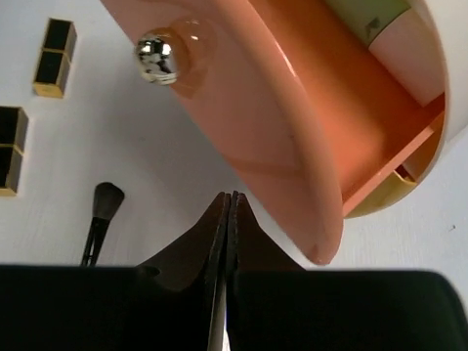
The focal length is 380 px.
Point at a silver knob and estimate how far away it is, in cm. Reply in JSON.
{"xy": [161, 57], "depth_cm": 15.3}
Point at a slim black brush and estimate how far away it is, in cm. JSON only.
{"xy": [108, 196], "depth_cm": 32.8}
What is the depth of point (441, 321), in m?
0.031
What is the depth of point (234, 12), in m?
0.119
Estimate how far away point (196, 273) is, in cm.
7.5
